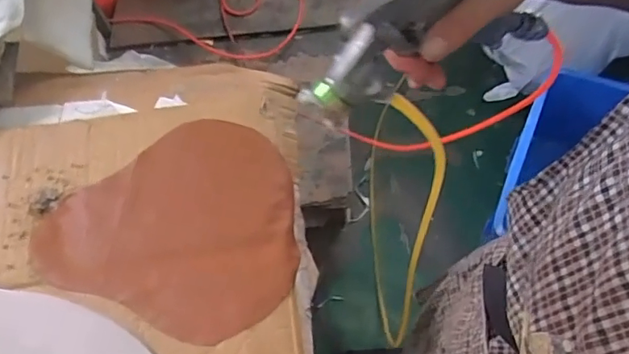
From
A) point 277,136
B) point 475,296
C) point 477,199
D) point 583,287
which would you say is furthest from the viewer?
point 477,199

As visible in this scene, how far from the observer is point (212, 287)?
65.1 cm

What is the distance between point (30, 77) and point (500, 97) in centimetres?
116.7

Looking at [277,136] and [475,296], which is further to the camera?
[277,136]

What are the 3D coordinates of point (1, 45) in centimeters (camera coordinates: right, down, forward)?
(-44.0, -18.5, 74.6)

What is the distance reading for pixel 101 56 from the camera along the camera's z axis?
4.907ft

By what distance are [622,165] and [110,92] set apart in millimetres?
696

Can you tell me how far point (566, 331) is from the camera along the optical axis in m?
0.30

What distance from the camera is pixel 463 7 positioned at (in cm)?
32.2

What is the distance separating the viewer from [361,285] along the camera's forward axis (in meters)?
1.40

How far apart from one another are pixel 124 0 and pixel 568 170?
1.60 meters

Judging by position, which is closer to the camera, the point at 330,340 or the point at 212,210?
the point at 212,210

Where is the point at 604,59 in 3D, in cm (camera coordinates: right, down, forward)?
(71.8, -29.2, 130.8)

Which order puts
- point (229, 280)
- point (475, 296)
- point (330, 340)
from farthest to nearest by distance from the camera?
point (330, 340) → point (229, 280) → point (475, 296)

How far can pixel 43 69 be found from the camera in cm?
83.7

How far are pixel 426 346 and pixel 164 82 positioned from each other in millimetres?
556

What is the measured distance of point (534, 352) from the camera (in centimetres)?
31.9

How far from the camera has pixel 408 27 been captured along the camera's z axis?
32.1cm

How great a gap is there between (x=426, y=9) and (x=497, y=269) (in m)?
0.27

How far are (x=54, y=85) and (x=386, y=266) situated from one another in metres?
0.87

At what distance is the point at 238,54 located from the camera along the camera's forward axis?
1.54 metres

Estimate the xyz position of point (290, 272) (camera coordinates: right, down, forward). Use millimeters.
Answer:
(-30, 118, 657)

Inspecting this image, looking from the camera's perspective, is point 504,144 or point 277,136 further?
point 504,144
